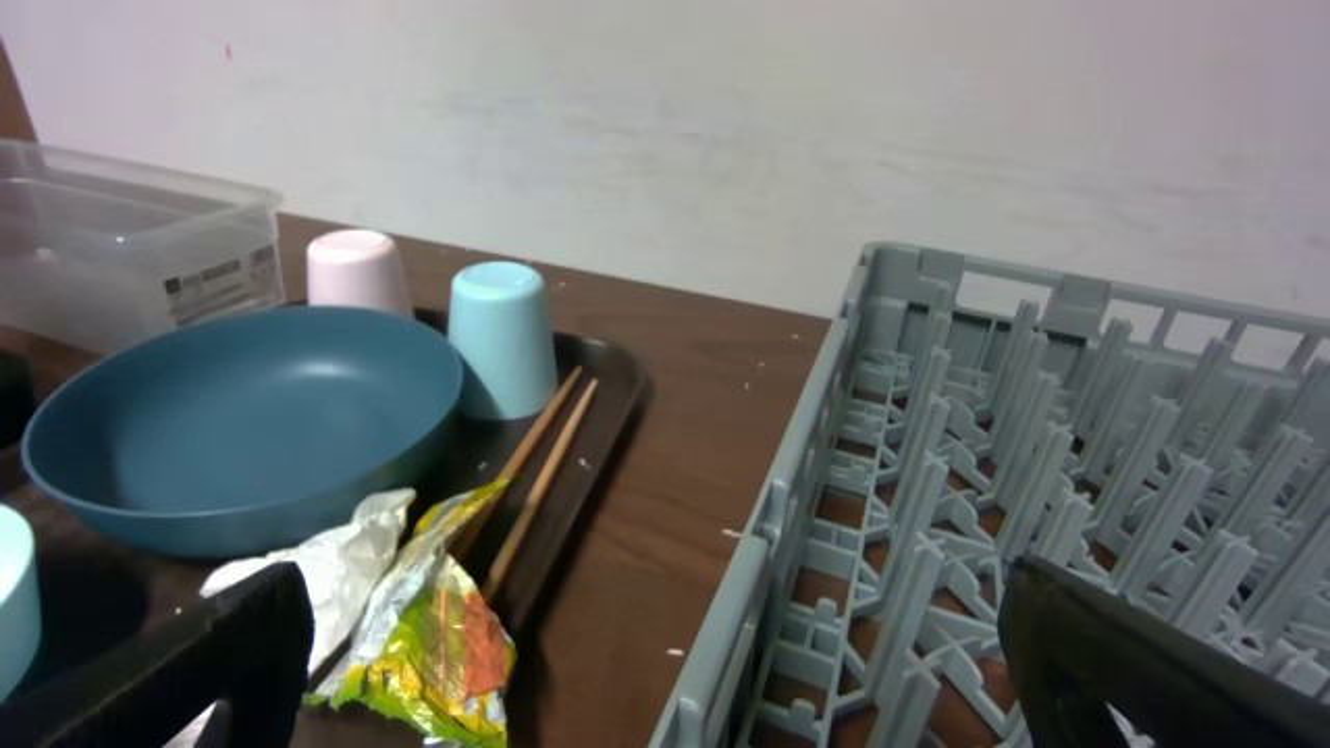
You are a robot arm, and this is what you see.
A ruler laid along the light blue cup @ 501,335 would read about 0.100 metres.
From the image, the width of the light blue cup @ 501,335 is estimated at 0.060 metres.
The estimated distance from the light blue cup @ 501,335 to the white cup @ 354,258 is 0.121 metres.
